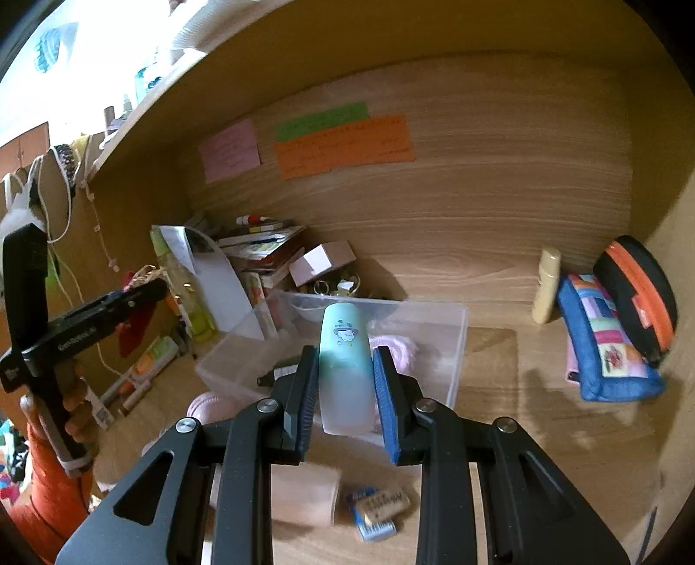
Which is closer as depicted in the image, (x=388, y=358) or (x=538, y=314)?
(x=388, y=358)

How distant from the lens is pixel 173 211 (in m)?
0.464

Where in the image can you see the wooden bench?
(579, 442)

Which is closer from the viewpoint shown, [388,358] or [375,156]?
[388,358]

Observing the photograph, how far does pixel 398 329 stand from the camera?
308 millimetres

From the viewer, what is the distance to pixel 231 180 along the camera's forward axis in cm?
42.6

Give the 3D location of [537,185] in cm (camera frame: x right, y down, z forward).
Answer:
(24.0, -12.8, 24.7)

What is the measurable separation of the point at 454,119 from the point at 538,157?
4.48 inches

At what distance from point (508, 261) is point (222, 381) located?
378 millimetres

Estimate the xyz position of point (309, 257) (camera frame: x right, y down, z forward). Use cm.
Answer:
(-4.6, -4.5, 36.3)

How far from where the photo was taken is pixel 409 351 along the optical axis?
0.289 meters

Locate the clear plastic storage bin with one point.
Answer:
[452, 347]

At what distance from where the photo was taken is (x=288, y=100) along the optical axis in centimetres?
31.2

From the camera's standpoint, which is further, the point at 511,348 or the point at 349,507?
the point at 511,348

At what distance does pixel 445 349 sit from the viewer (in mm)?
295

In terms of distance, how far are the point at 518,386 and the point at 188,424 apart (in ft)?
0.968

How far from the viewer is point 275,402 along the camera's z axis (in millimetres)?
78

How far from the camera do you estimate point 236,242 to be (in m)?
0.393

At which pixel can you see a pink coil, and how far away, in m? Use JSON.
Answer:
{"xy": [402, 347], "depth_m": 0.294}

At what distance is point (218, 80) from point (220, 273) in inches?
10.45
